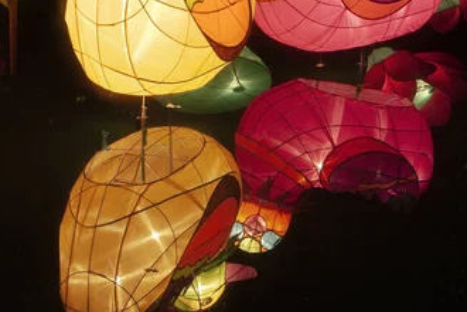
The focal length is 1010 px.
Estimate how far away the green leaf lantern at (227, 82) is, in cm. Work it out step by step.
Endpoints: (166, 107), (257, 55)
Physical span ≈ 30.3 cm
Span in pixels = √((257 − 166)² + (107 − 55)²) = 105 px
Depth = focal length × physical span ÷ span in pixels = 1010 × 30.3 ÷ 105 = 291.5 cm
